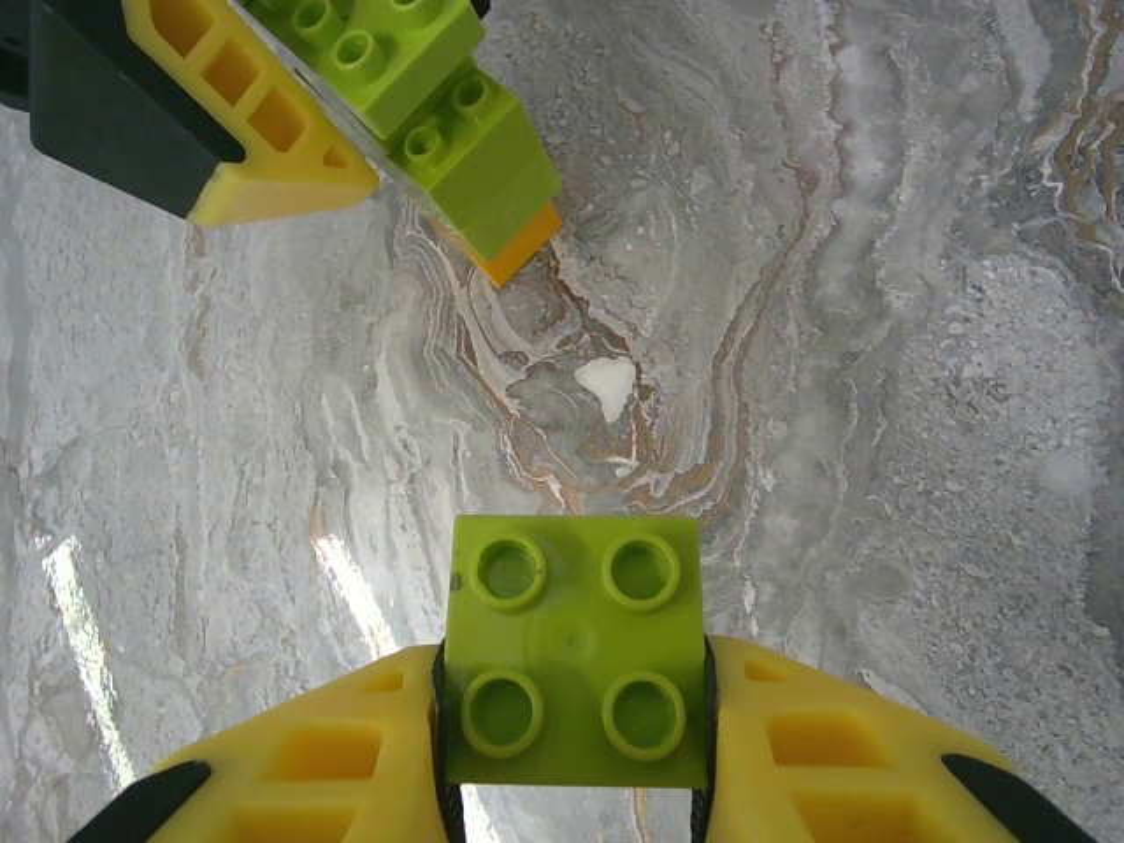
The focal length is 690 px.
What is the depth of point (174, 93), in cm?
12.0
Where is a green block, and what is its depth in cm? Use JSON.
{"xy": [383, 53], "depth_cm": 13.7}
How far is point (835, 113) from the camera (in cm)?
22.2
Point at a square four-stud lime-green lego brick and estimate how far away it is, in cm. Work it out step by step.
Position in the image: (575, 641)
Opposite edges: (573, 783), (579, 516)
Size in the image = √((579 - 573)² + (783 - 516)²) = 267 px
Physical size ≈ 3.1 cm
Depth = focal length · physical size / size in the image = 690 · 3.1 / 267 = 8.0 cm
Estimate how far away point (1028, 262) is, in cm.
19.4
